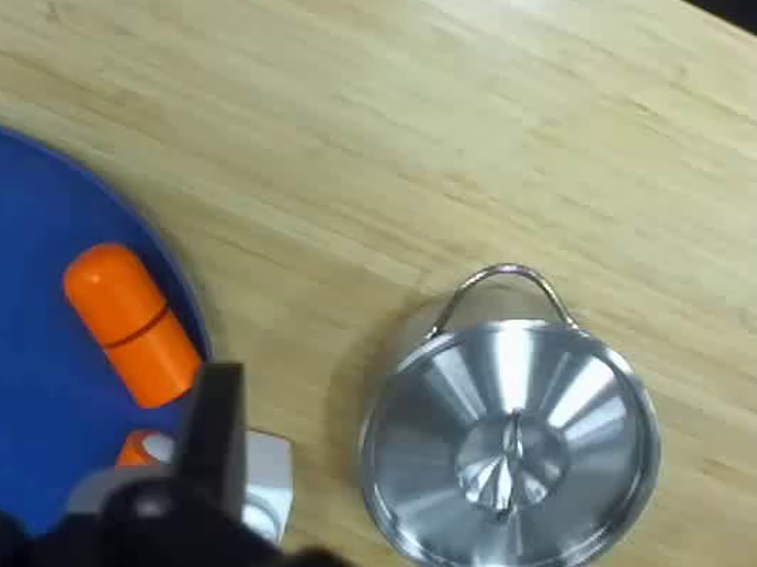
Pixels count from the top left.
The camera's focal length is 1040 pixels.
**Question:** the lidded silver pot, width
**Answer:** 12.0 cm

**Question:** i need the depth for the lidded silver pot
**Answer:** 41.5 cm

